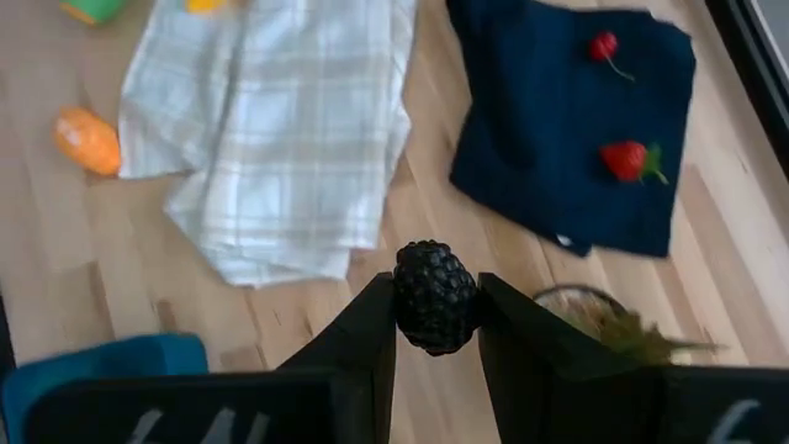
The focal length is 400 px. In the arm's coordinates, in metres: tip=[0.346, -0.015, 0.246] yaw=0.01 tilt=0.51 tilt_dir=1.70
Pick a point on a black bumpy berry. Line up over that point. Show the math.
Black bumpy berry: pixel (434, 296)
Where the gripper would land: (441, 289)
Offset right in the picture: about -0.002 m
Offset up in the picture: about -0.001 m
Picture right, in the arm's axes = (cos(yaw), sin(yaw)) = (cos(0.01), sin(0.01)) = (1.000, 0.010)
Picture up, in the arm's axes = (-sin(yaw), cos(yaw)) = (-0.010, 1.000)
Move = offset right * picture right + offset up * picture up = -0.002 * (1.000, 0.010) + (-0.001) * (-0.010, 1.000) = (-0.002, -0.001) m
Target = tip + move = (0.346, -0.015) + (-0.002, -0.001) = (0.344, -0.016) m
Distance to move = sqrt((-0.002)^2 + (-0.001)^2) = 0.002 m
Lined up before moving (within 0.02 m)? 0.002 < 0.02, so yes
